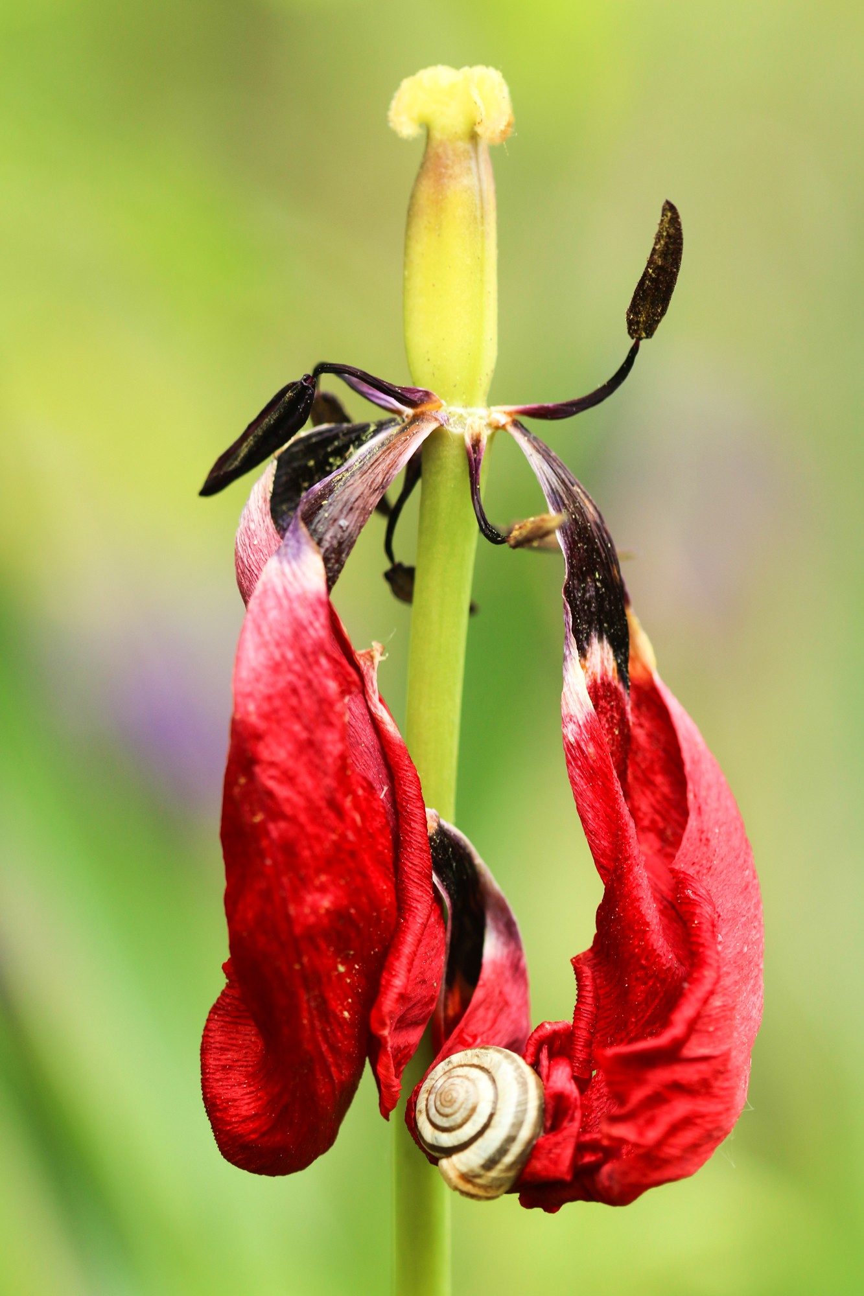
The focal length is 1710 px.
Q: the depth at the crumpled petal near [647, 911] (millimetres)? A rough figure will do. Answer in JSON.
A: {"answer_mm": 130}
Q: Find the real distance, not the image one, between the crumpled petal near [647, 911] and the yellowish stigma near [452, 228]. [millimetres] A rough figure will do. Answer in JSON.
A: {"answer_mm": 58}
Q: If I'm looking through this camera, how far away is the wilted red tulip flower near [420, 888] (millimetres)? A rough figure will do. Answer in JSON.
A: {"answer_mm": 129}
Q: How far is it from the curved stamen near [637, 317] over to the snail shell near [480, 1118] (millimetres)? A rough figure will do. Answer in JSON.
A: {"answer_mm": 65}
Q: What depth does the camera see pixel [295, 724] at (millimetres)? A rough figure will do. Answer in JSON.
A: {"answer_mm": 122}
